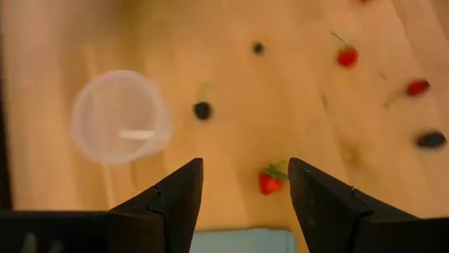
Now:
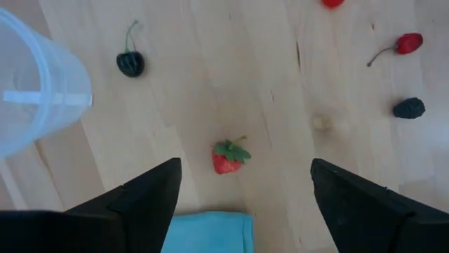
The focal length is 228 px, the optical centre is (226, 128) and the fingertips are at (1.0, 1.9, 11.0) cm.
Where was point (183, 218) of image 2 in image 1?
[233, 232]
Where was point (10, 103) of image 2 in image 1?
[120, 137]
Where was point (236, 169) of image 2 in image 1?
[279, 189]
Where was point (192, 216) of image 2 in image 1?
[241, 231]
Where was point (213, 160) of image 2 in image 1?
[259, 182]
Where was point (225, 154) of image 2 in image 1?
[269, 174]
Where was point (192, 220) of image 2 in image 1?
[241, 234]
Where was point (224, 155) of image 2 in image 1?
[268, 175]
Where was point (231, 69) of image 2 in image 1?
[272, 113]
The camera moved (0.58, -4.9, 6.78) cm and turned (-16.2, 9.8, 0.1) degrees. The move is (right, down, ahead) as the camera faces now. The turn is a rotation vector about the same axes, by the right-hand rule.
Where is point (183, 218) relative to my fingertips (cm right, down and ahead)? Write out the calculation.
Match in image 1: (233, 232)
Lens distortion: small
Without the rotation = (233, 232) rotated by (16.2, -9.8, -0.1) degrees = (195, 162)
Shift in y = 162 − 218 = -56 px
Pixels from centre = 162 − 128 = 34 px
Depth = (focal length × move down − pixels from centre × move ahead) ÷ shift = (228 × (-4.9) − 34 × 6.78) ÷ (-56) = (-1117.2 − 230.52) ÷ (-56) = -1347.72 ÷ (-56) = 24.1 cm
Right of the camera = (x − centre x) × depth ÷ focal length = (183 − 226) × 24.1 ÷ 228 = -4.5 cm
Down from the camera = (y − centre y) × depth ÷ focal length = (218 − 128) × 24.1 ÷ 228 = 9.5 cm
Offset = (right, down, depth) − fingertips = (-4.5, 9.5, 24.1) − (1.0, 1.9, 11.0) = (-5.5, 7.6, 13.1) cm
Would the fingertips close on that exact spot? no
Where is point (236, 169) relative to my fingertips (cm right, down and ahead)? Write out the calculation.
Match in image 1: (279, 189)
Lens distortion: small
Without the rotation = (279, 189) rotated by (16.2, -9.8, -0.1) degrees = (238, 122)
Shift in y = 122 − 169 = -47 px
Pixels from centre = 122 − 128 = -6 px
Depth = (focal length × move down − pixels from centre × move ahead) ÷ shift = (228 × (-4.9) − (-6) × 6.78) ÷ (-47) = (-1117.2 − (-40.68)) ÷ (-47) = -1076.52 ÷ (-47) = 22.9 cm
Right of the camera = (x − centre x) × depth ÷ focal length = (236 − 226) × 22.9 ÷ 228 = 1.0 cm
Down from the camera = (y − centre y) × depth ÷ focal length = (169 − 128) × 22.9 ÷ 228 = 4.1 cm
Offset = (right, down, depth) − fingertips = (1.0, 4.1, 22.9) − (1.0, 1.9, 11.0) = (0.0, 2.2, 11.9) cm
Would the fingertips close on that exact spot? no
